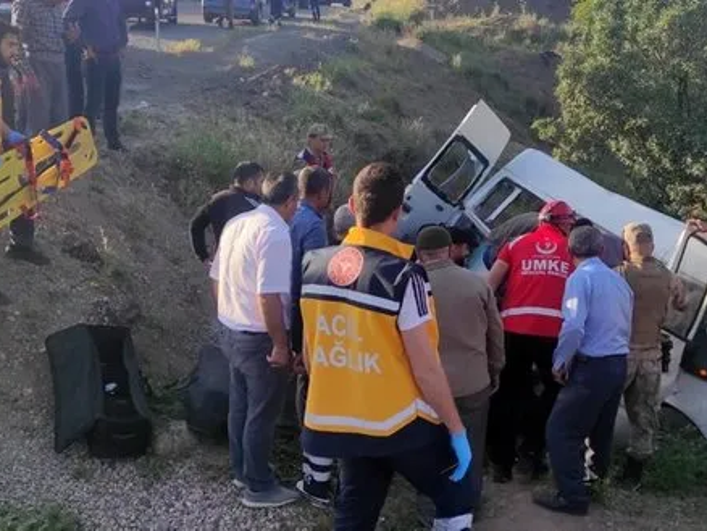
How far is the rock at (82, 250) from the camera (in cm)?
764.1
